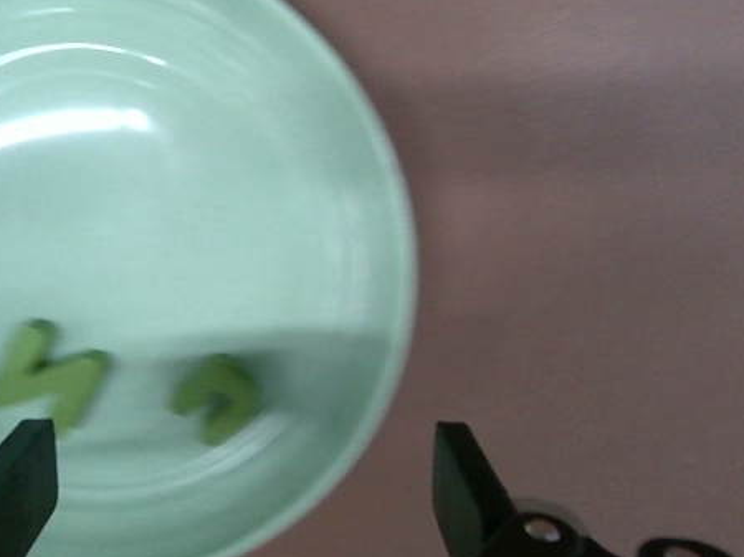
Q1. Describe the move, relative to the hand, that would put the fingertips at the green plate at x=296, y=109. (in inches)
A1. right 0.5, up 3.6, forward 1.4

